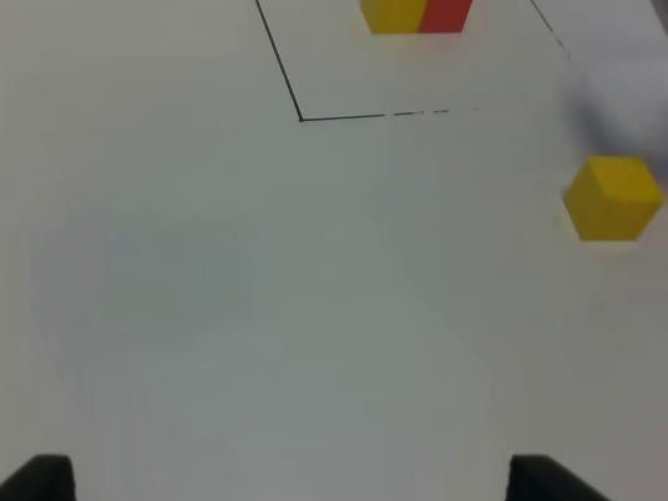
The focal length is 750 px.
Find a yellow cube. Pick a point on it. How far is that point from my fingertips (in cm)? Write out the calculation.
Where the fingertips would meet: pixel (296, 479), depth ≈ 12.4 cm
Yellow cube: pixel (613, 197), depth ≈ 44.6 cm
Forward = object depth − fingertip depth = 44.6 − 12.4 = 32.2 cm
Right of the fingertips ≈ 19.4 cm
Down from the fingertips ≈ -8.7 cm
Distance = √(forward² + right² + down²) = √(32.2² + 19.4² + (-8.7)²) = 38.6 cm
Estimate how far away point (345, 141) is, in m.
0.50
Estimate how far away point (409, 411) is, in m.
0.38
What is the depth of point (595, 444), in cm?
38.4
